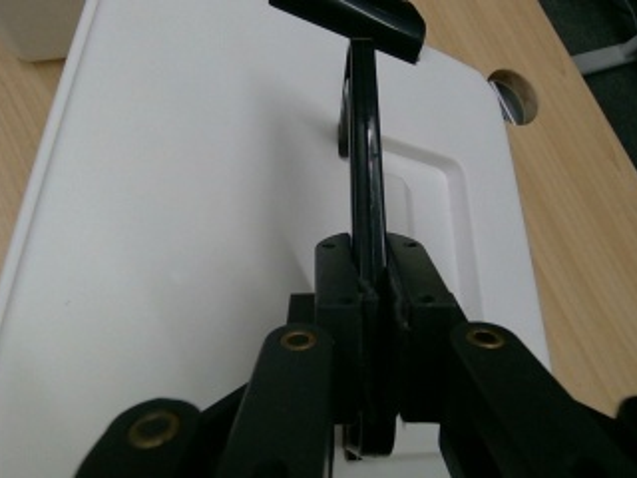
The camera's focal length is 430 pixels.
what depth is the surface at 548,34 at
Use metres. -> ~0.367 metres
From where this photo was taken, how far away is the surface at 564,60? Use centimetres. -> ~36.5 centimetres
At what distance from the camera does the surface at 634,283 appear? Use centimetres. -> ~32.7 centimetres
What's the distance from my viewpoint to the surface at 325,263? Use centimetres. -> ~9.3 centimetres
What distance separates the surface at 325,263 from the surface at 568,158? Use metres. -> ~0.323 metres
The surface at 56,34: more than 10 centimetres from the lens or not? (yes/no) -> Yes
